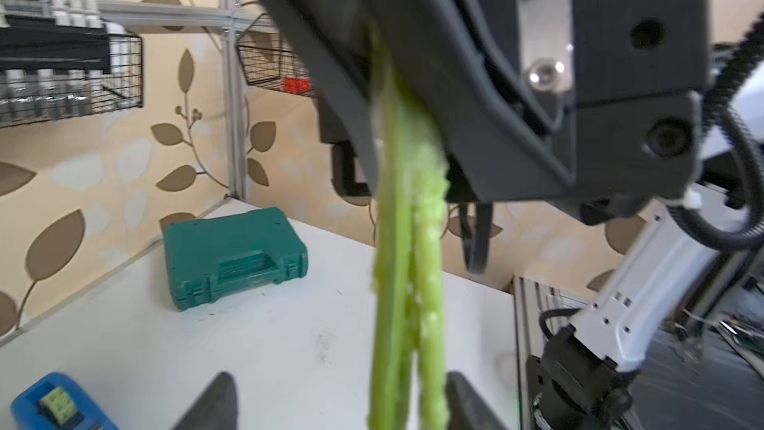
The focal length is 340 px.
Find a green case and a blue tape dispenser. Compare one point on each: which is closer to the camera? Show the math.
Green case: at (234, 255), depth ≈ 61.5 cm
Blue tape dispenser: at (67, 425), depth ≈ 37.1 cm
Compare the depths: 37.1 < 61.5
Answer: blue tape dispenser
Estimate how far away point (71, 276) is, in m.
0.58
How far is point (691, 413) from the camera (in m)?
0.50
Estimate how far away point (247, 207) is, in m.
0.89
